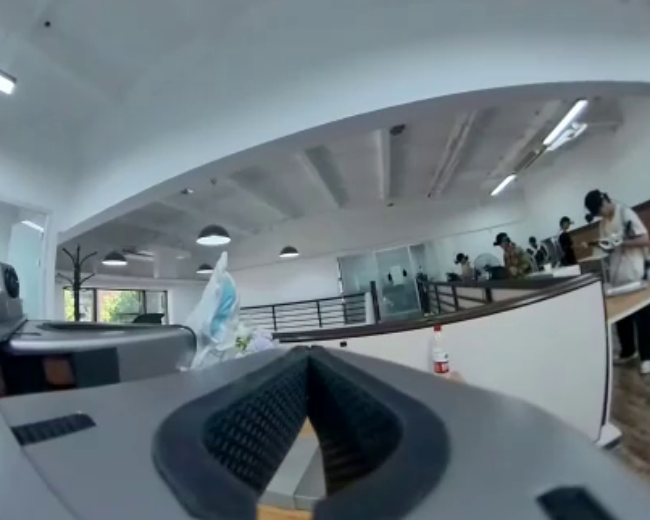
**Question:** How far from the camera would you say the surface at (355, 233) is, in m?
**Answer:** The camera is separated from the surface at (355, 233) by 6.2 m.

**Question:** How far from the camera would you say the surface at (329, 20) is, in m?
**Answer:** The camera is separated from the surface at (329, 20) by 1.4 m.

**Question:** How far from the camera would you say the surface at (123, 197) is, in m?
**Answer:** The camera is separated from the surface at (123, 197) by 1.7 m.

